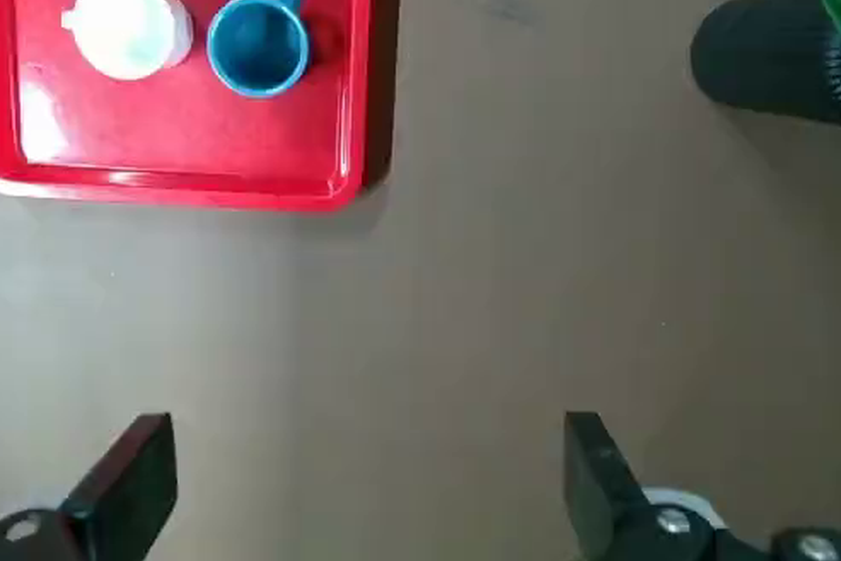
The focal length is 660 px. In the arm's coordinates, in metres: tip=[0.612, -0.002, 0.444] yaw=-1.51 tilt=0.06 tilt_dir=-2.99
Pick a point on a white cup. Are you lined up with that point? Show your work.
White cup: pixel (130, 29)
Going straight down, the gripper lands at: (401, 161)
Offset right in the image ≈ -0.207 m
Offset up in the image ≈ 0.113 m
Image right, in the arm's axes = (cos(yaw), sin(yaw)) = (cos(-1.51), sin(-1.51)) = (0.061, -0.998)
Image up, in the arm's axes = (-sin(yaw), cos(yaw)) = (0.998, 0.061)
Move = offset right * image right + offset up * image up = -0.207 * (0.061, -0.998) + 0.113 * (0.998, 0.061) = (0.100, 0.213) m
Goal = tip + move = (0.612, -0.002) + (0.100, 0.213) = (0.712, 0.211) m
Distance to move = sqrt(0.100^2 + 0.213^2) = 0.235 m
Lined up (within 0.02 m)? 0.235 >= 0.02, so no
